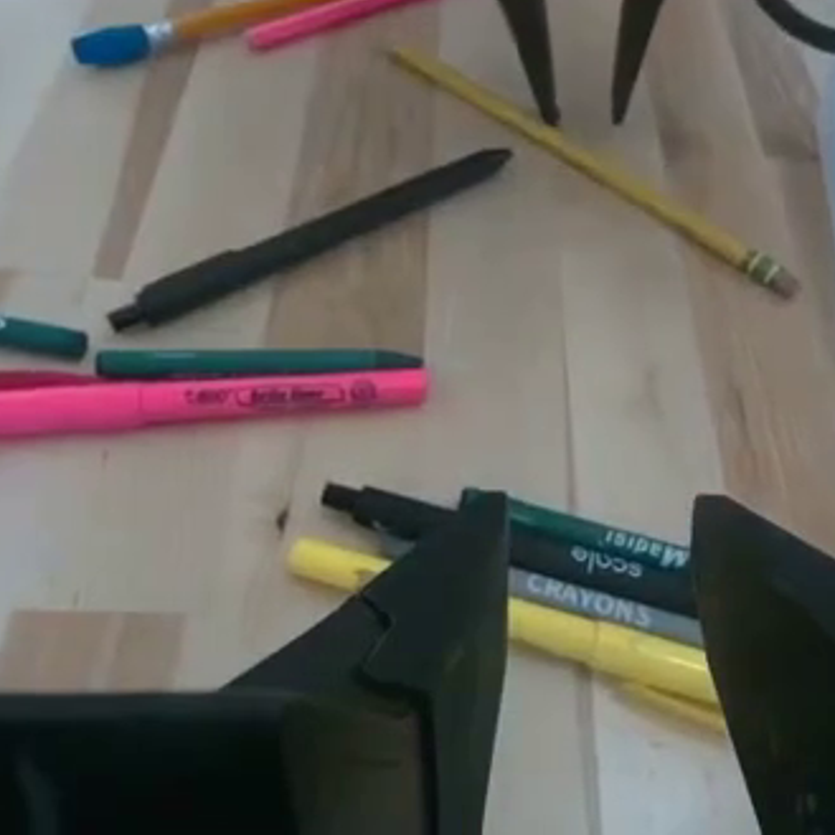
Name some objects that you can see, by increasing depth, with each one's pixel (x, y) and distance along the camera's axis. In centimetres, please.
- yellow highlighter: [653, 663]; 19.3 cm
- yellow pencil: [683, 709]; 19.5 cm
- black pen: [404, 516]; 20.6 cm
- green crayon: [524, 516]; 21.2 cm
- green crayon: [112, 364]; 21.7 cm
- black pen: [176, 295]; 23.4 cm

